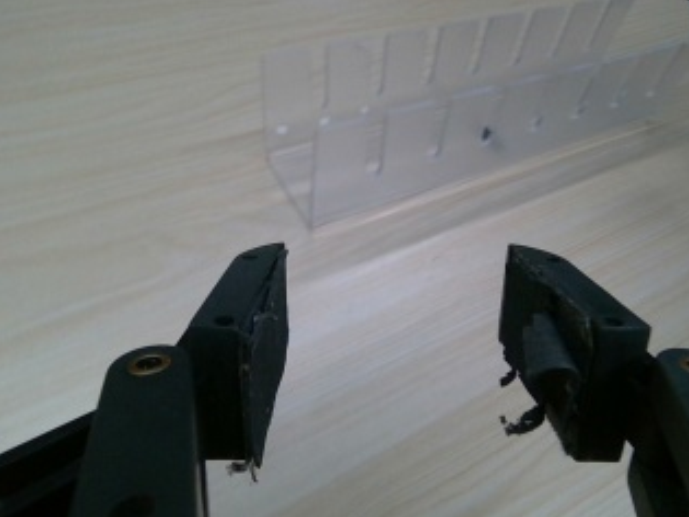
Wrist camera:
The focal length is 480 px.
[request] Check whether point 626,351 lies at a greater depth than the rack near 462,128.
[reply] No.
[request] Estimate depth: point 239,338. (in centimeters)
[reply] 7.1 cm.
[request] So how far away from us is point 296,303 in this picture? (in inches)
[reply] 9.2 in.
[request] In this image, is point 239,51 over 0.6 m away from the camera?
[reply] No.
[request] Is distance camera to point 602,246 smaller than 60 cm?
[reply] Yes.
